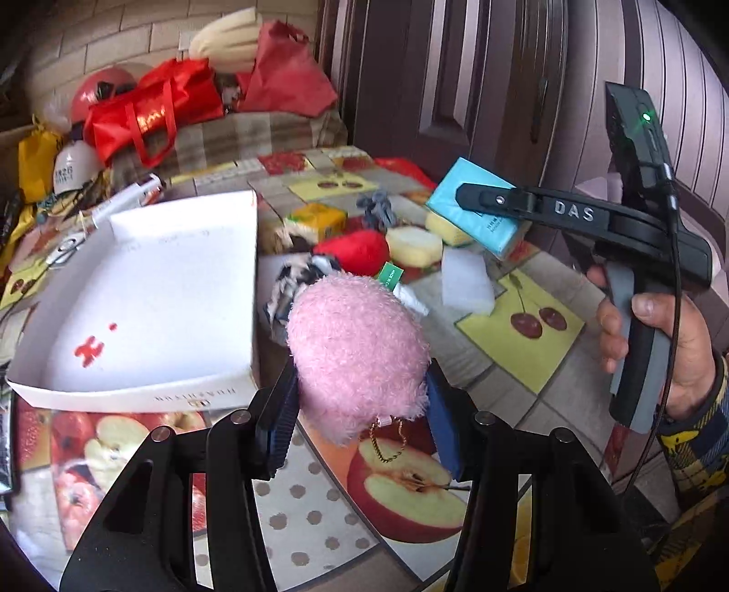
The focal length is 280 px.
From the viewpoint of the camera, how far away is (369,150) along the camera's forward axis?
0.86 m

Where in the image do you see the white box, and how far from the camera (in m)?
(151, 292), 0.225 m

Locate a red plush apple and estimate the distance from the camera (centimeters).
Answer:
(358, 251), 22.2 centimeters

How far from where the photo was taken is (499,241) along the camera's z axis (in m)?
0.17

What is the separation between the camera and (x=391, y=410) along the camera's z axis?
0.09 metres

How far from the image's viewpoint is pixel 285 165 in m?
0.55

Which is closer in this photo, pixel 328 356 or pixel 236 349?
pixel 328 356

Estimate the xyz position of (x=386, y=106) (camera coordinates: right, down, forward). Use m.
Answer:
(0.087, -0.649, 0.789)

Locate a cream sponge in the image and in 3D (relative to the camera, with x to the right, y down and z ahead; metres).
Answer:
(415,246), at (0.058, -0.055, 0.292)

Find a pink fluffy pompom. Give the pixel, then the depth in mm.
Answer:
[356,351], 97 mm

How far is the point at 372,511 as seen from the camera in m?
0.12

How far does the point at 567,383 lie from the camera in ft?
0.63

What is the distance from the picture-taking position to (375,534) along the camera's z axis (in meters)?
0.11

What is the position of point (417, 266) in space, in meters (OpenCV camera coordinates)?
(0.061, -0.035, 0.295)

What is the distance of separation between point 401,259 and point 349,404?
0.22 meters

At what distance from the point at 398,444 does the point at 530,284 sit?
0.854ft

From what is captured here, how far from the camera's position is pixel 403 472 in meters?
0.14

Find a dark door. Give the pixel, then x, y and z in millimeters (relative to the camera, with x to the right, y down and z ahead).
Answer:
(456, 82), at (279, -631, 607)

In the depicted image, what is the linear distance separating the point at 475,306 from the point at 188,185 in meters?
0.56

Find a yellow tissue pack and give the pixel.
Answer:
[315,221]

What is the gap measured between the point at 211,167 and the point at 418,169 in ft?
2.09

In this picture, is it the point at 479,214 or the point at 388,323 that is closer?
the point at 388,323

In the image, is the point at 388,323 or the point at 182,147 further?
the point at 182,147
